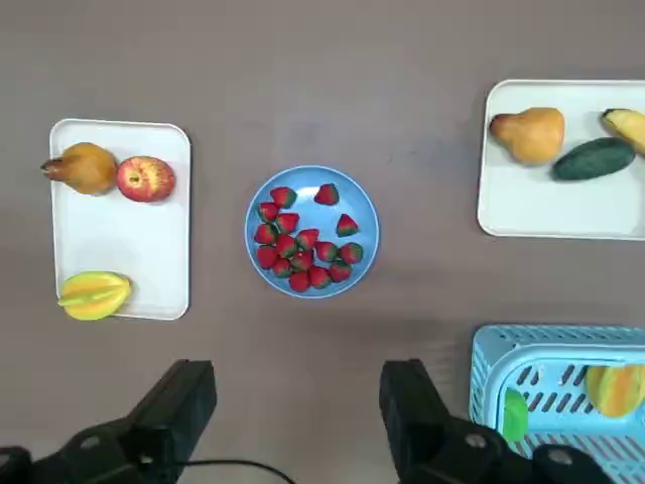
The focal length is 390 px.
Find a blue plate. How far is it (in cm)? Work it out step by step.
Location: (358, 197)
Edge pixels: (245, 232), (379, 232)
Apparent size = 379 - 245 = 134 px
True size ≈ 20.0 cm
Depth = focal length · true size / apparent size = 390 · 20.0 / 134 = 58.2 cm
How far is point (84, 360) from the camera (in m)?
0.659
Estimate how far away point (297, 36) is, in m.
0.557
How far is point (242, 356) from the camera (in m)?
0.639
